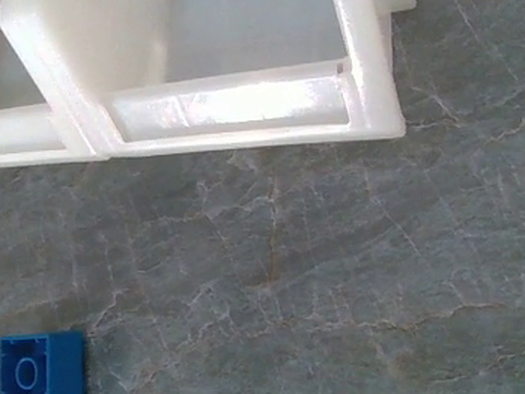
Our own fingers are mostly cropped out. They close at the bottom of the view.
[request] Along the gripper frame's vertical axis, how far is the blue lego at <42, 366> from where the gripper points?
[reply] 11.3 centimetres down
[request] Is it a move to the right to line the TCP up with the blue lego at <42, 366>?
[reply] no
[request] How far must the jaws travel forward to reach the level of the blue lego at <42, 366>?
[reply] 12.0 centimetres
